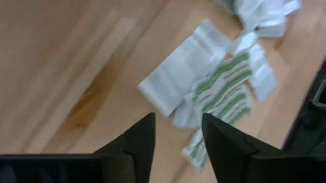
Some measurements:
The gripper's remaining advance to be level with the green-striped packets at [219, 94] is 1.7 in.
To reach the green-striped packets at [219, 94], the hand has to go right.
